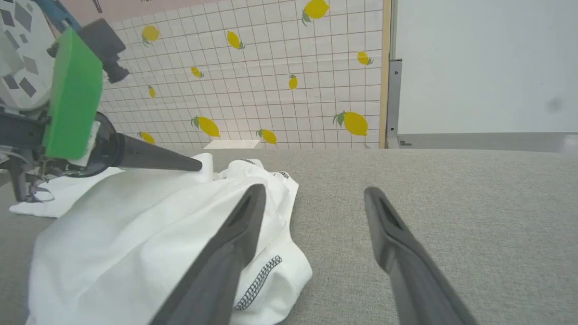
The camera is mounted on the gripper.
What's the depth of the point at (425, 180) in this frame in cm? Tell me briefly.
Answer: 29.7 centimeters, roughly.
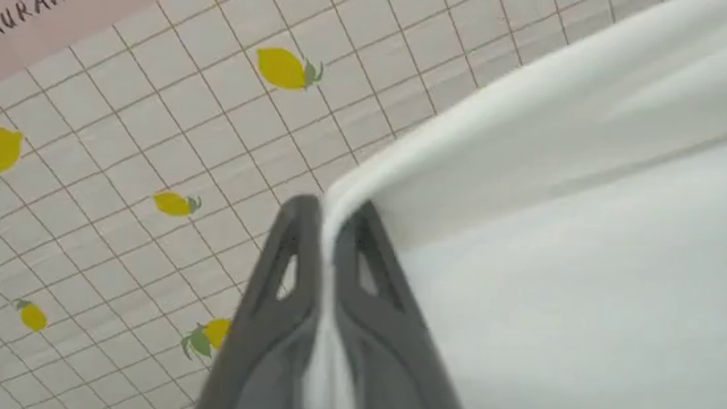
What's the depth of the point at (409, 93) in this frame in cm? Tell me briefly.
Answer: 69.0 centimeters, roughly.
